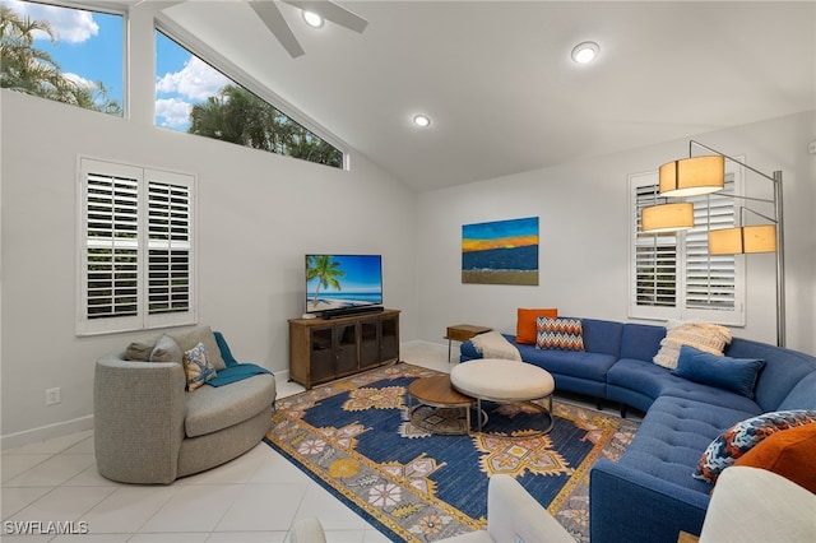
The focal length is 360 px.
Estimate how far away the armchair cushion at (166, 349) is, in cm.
250.0
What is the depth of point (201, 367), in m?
2.83
